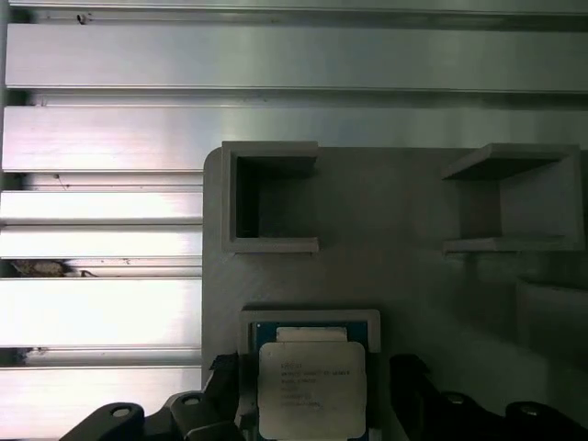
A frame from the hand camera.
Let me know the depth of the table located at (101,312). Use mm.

Approximately 164 mm.

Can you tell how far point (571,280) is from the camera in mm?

About 164 mm.

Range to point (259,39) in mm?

Somewhere near 172 mm.

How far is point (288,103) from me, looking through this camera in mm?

The camera is 173 mm from point (288,103).

